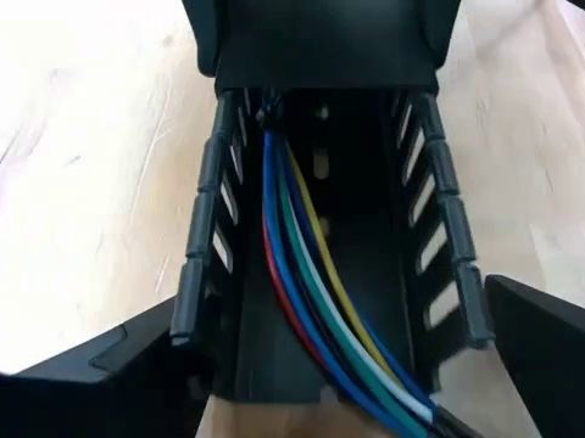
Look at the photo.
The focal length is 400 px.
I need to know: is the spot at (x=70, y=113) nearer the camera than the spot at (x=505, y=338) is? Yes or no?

No.

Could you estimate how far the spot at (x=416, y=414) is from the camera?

9 cm.

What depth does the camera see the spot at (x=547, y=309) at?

8 cm.

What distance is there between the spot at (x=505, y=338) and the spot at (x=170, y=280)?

10 cm.

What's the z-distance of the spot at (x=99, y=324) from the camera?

12 cm.

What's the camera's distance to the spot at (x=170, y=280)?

13 cm.

